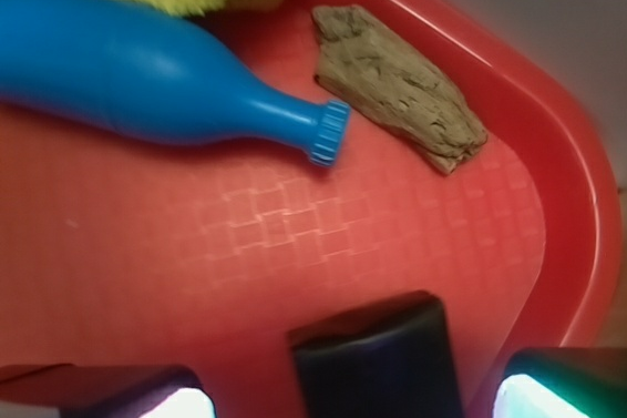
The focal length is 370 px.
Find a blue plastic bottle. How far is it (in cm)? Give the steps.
Location: (124, 68)
Opposite edges: (152, 141), (182, 20)
Span in pixels = √((182 - 152)² + (141 - 20)²) = 125 px
Real span ≈ 3.0 cm
Depth = focal length · real span / span in pixels = 370 · 3.0 / 125 = 8.9 cm
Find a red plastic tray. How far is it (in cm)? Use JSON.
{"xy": [146, 253], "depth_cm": 10.5}
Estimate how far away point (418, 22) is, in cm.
10.4
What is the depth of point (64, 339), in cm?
10.0
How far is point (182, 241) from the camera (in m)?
0.107
